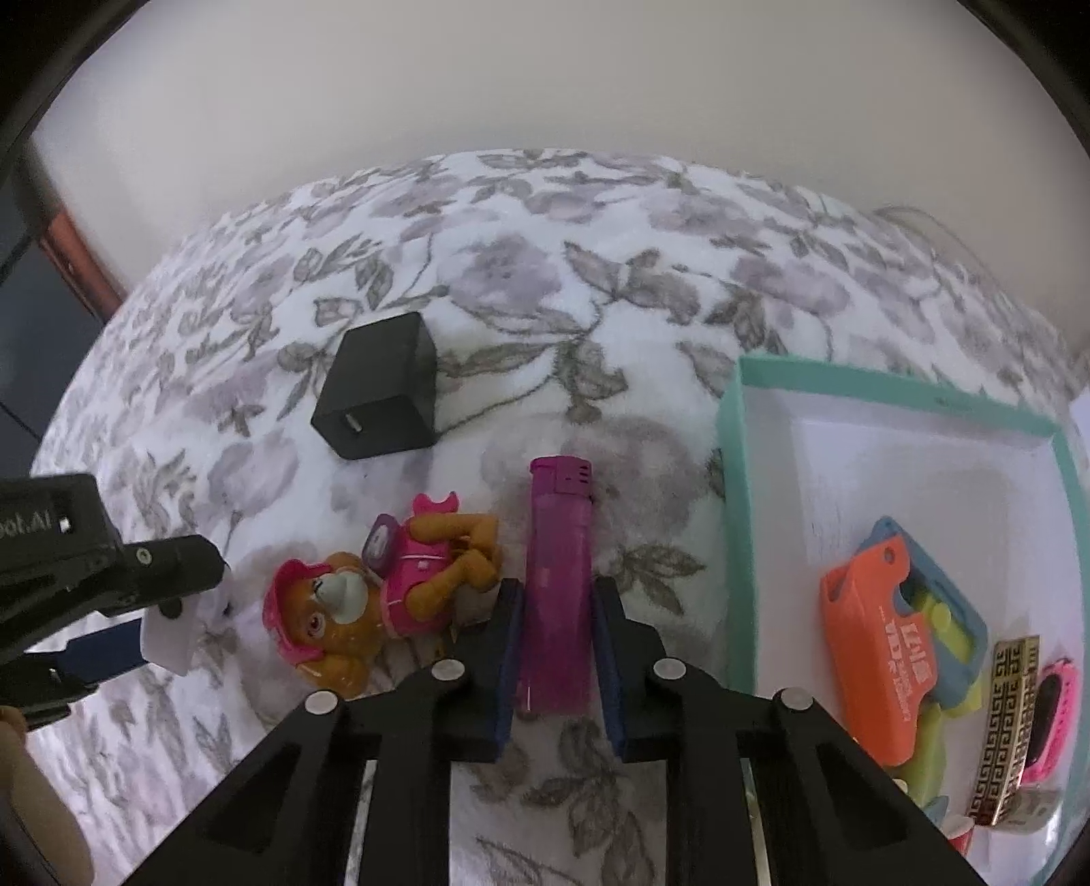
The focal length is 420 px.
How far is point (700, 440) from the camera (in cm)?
14.6
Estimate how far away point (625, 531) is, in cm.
13.5
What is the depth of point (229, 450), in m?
0.170
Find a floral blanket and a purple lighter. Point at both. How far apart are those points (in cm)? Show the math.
Floral blanket: pixel (545, 224), depth ≈ 21.5 cm
Purple lighter: pixel (555, 579), depth ≈ 11.9 cm
Difference across the image ≈ 18.0 cm
Depth difference = 21.5 − 11.9 = 9.6 cm
Total distance = √(difference across the image² + depth difference²) = √(18.0² + 9.6²) = 20.4 cm
